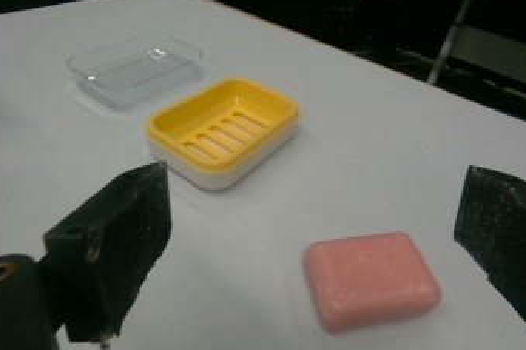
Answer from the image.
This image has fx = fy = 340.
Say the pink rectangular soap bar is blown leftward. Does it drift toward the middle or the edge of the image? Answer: The middle
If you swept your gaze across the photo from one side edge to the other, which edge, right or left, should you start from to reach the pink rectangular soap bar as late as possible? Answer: Left
